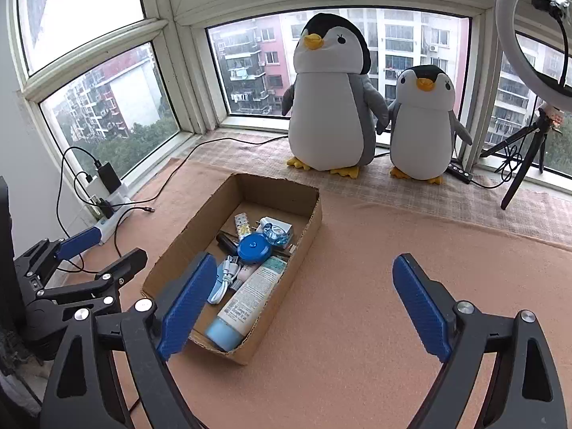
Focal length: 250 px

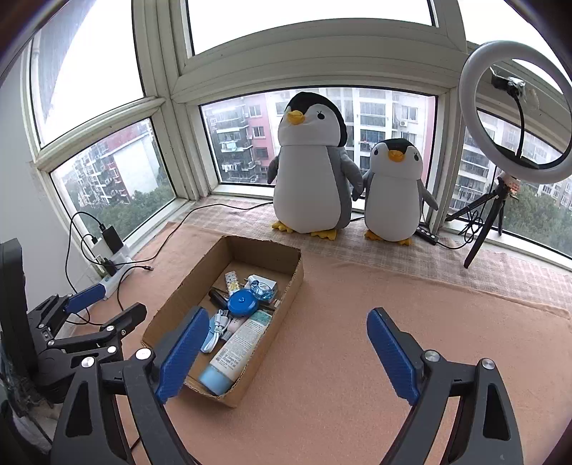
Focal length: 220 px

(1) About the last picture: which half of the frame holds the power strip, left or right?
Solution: Right.
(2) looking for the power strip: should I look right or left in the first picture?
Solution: Right.
